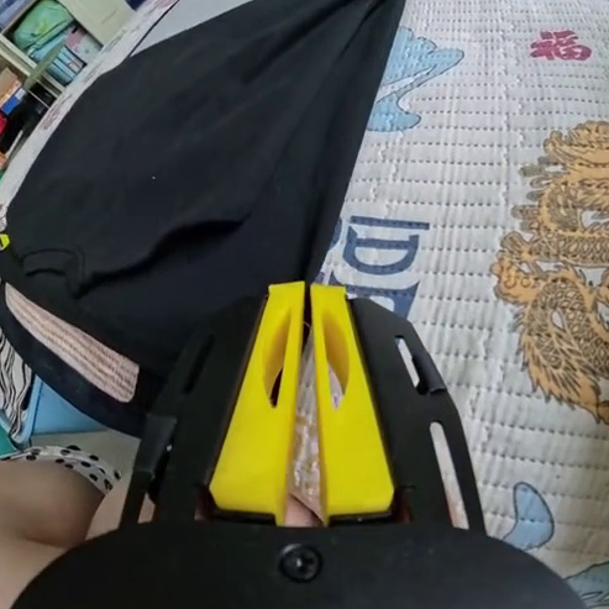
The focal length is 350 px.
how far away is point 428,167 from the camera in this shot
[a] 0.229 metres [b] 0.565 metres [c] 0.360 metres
c
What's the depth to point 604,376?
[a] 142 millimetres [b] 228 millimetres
b
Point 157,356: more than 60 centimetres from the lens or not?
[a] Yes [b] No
b
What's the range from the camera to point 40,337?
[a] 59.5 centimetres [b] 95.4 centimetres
a
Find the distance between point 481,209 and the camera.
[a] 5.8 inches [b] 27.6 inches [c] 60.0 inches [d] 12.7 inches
d
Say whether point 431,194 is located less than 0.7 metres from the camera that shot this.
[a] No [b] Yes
b
